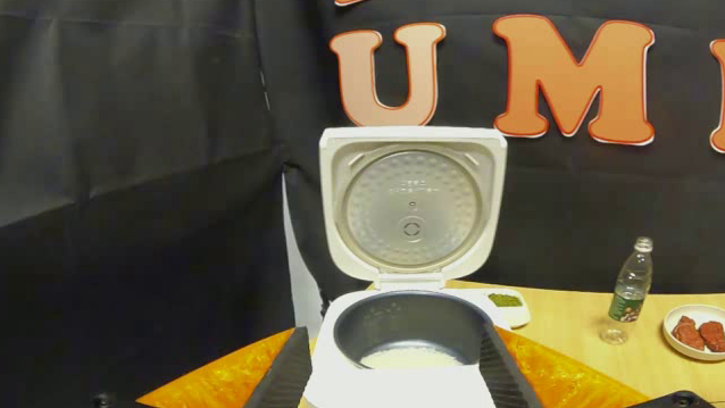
[request] distance camera pixel 485,209
[mm] Leave out the unit.
[reply] 491
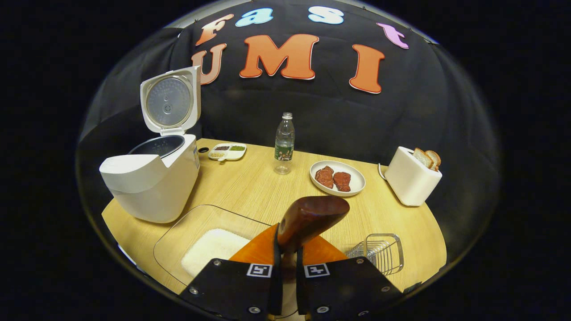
[request] distance camera pixel 172,131
[mm] Leave out the unit.
[reply] 347
